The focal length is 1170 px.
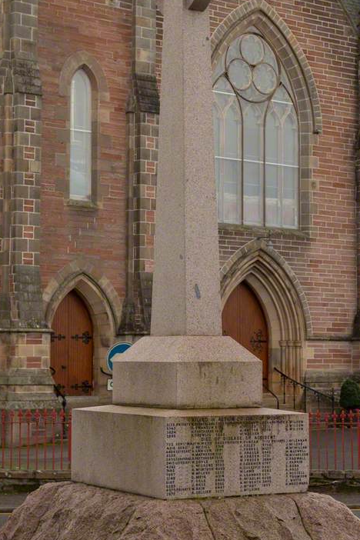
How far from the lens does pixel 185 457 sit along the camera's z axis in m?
7.63

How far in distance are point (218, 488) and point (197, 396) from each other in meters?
0.63

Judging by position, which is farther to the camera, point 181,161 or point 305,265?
point 305,265

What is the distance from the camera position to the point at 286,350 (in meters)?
29.3

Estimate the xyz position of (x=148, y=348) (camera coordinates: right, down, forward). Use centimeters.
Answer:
(-22, 56, 838)

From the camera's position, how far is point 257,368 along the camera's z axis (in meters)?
8.29

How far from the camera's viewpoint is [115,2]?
26.3 m

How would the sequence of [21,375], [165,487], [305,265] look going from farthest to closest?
[305,265] → [21,375] → [165,487]

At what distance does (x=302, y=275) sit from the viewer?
29478mm

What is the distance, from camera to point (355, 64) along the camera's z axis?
102ft

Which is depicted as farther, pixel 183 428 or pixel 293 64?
pixel 293 64

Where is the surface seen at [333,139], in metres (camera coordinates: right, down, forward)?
(3.99, -3.39, 30.42)

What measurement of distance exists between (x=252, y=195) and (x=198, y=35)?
20280mm

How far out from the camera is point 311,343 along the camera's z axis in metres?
29.4

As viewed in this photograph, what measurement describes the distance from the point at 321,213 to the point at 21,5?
9.77 meters

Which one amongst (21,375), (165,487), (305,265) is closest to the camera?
(165,487)

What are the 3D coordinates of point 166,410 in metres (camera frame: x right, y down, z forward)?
(-0.09, 0.94, 7.93)

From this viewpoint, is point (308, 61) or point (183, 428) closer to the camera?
point (183, 428)

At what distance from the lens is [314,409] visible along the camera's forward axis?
96.1 feet

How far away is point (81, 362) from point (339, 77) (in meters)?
10.6

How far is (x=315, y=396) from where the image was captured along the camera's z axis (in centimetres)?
2923

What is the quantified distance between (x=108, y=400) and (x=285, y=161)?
783 cm

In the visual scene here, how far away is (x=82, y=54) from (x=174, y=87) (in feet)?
56.9
